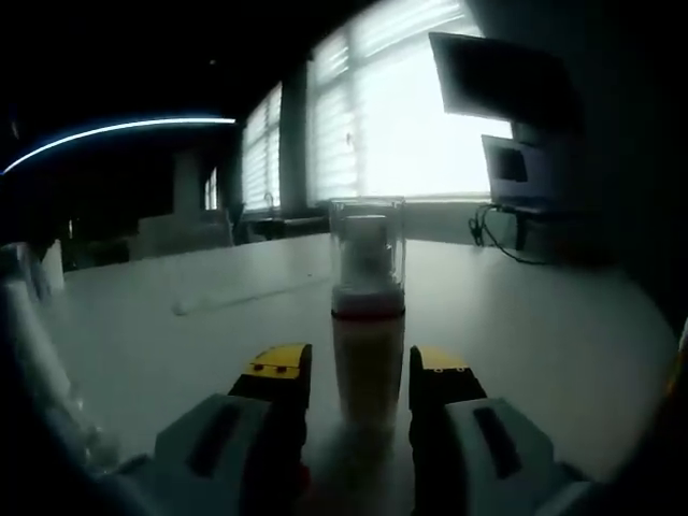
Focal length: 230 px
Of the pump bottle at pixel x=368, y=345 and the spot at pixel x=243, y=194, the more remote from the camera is the spot at pixel x=243, y=194.
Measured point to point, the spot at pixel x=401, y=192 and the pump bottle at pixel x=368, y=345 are 4.5 ft apart.
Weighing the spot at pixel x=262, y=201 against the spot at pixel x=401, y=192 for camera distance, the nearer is the spot at pixel x=401, y=192.
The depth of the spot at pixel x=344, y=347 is 0.3 ft.
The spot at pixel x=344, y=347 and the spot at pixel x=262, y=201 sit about 9.8 ft from each other.
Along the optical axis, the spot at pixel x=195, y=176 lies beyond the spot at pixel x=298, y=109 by 4.6 ft.
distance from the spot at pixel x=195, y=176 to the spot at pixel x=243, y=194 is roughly 4.3 ft
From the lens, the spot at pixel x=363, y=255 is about 0.3 ft away.
